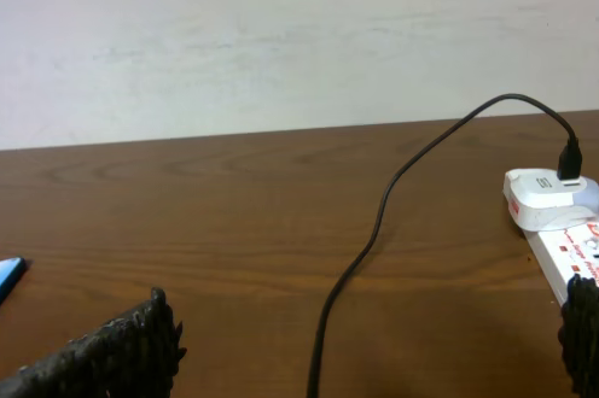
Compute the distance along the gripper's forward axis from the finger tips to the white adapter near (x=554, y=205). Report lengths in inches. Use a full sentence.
Counting only the direction the gripper points, the white adapter near (x=554, y=205) is ahead of the jaw tips by 8.2 inches.
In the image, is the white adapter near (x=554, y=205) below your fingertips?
No.
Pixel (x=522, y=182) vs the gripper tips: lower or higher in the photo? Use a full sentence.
In the photo, pixel (x=522, y=182) appears higher than the gripper tips.
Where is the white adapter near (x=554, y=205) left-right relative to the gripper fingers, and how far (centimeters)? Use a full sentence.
To be in line with the white adapter near (x=554, y=205), the fingertips should slide 15.6 centimeters right.
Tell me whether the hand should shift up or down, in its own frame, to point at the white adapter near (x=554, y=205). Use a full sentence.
For pointing at the white adapter near (x=554, y=205), the required vertical shift in the tool frame is down.
